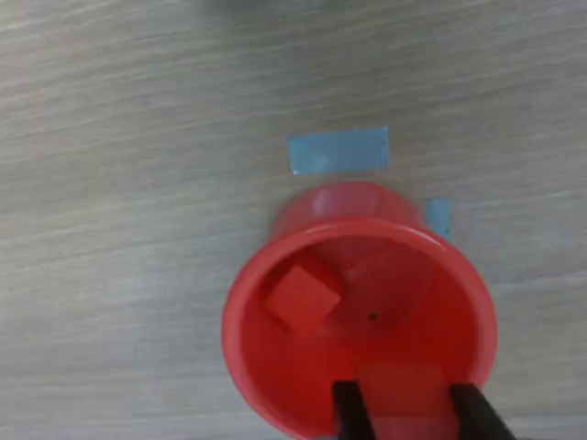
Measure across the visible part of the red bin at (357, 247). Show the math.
Real span ≈ 9.1 cm
Edges: (223, 344), (469, 263)
Span in pixels = √((469 − 223)² + (344 − 263)²) = 259 px
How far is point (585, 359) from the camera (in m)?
0.278
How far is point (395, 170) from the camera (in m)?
0.249
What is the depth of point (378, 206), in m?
0.205
